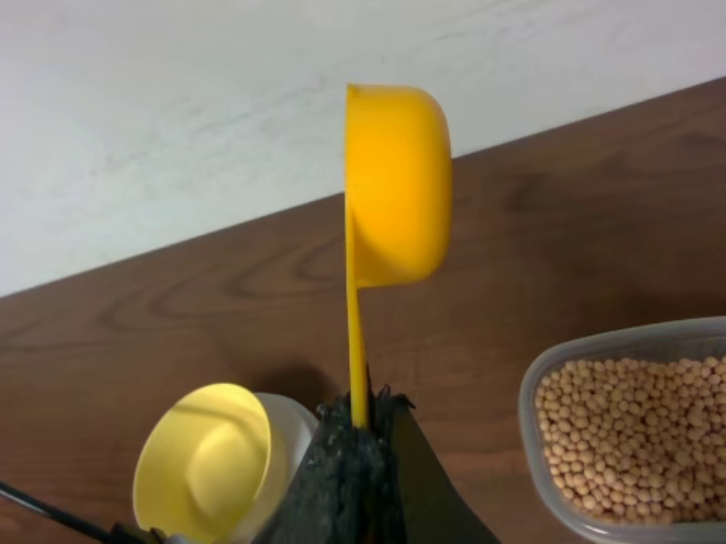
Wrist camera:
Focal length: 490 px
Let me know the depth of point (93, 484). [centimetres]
approx. 48.2 cm
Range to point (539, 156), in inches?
approx. 20.5 in
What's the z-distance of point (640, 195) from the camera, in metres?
approx. 0.448 m
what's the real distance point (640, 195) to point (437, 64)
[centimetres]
approx. 22.5 cm
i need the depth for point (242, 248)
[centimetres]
approx. 60.7 cm
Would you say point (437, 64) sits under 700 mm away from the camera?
yep
